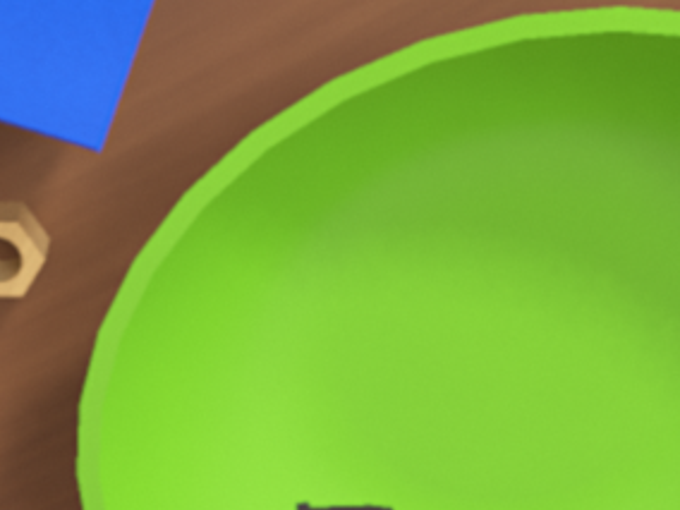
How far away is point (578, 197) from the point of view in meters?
0.20

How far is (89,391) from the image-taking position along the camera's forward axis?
18.0cm

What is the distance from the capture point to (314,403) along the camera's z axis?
0.715 feet

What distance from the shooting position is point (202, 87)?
192mm

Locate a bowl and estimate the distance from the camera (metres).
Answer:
[575, 369], 0.219 metres

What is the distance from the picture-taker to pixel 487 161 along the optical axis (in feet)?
0.65
